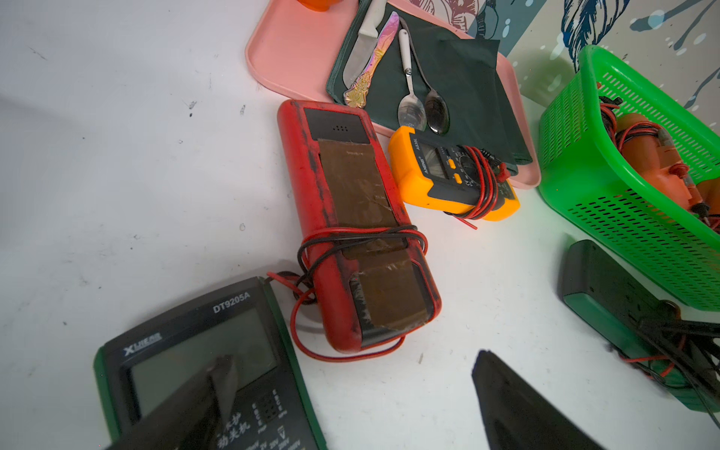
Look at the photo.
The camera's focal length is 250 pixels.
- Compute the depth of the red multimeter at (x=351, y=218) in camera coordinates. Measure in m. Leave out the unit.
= 0.177
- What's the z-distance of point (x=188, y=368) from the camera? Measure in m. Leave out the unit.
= 0.130
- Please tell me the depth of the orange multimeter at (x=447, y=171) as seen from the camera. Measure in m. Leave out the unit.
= 0.227
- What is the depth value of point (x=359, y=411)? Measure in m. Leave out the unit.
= 0.170
